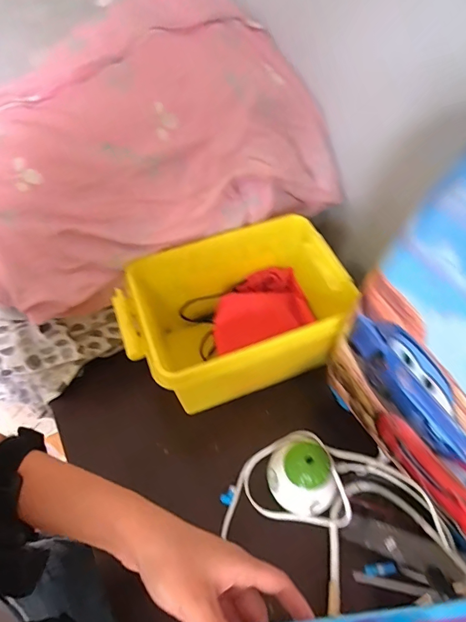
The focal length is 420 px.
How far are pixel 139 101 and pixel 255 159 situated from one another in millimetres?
172

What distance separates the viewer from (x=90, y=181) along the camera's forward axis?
1.749ft

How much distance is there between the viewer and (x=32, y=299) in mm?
510

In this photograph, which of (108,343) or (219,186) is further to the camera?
(108,343)

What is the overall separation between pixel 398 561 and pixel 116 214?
53.5 cm

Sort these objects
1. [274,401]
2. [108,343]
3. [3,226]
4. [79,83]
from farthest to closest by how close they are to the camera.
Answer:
[274,401] → [108,343] → [79,83] → [3,226]

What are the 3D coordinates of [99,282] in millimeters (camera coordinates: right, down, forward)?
(-178, -38, 556)

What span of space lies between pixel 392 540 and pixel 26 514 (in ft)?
1.32

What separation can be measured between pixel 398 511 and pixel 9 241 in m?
0.58

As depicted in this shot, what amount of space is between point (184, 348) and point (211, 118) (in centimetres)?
34.9

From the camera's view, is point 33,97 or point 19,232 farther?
point 33,97

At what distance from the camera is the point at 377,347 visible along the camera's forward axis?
396mm

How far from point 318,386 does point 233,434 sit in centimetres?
17.1

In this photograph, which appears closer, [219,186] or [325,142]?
[219,186]

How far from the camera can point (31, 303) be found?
0.51 metres

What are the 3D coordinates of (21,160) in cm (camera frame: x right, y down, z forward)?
(-26.4, -18.7, 52.0)

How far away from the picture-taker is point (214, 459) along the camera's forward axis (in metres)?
0.72

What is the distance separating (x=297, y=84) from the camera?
660 mm

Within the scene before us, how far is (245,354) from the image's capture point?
485 mm

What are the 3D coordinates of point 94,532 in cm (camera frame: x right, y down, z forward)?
(-9.3, 14.9, 28.1)

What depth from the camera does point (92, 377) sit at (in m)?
0.71

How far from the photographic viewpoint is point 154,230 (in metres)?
0.56

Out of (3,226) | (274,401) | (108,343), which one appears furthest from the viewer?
(274,401)
